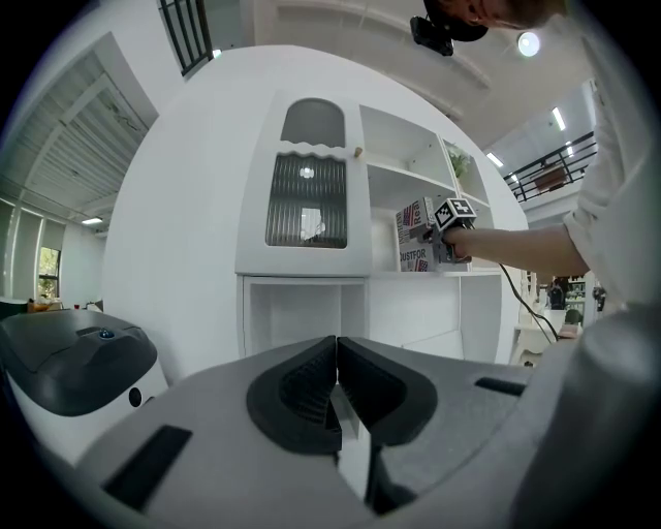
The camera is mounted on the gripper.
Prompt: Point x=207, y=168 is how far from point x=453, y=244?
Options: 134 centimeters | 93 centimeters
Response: 93 centimeters

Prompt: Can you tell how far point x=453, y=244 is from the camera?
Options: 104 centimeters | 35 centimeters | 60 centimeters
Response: 35 centimeters

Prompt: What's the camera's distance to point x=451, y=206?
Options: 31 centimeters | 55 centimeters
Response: 31 centimeters

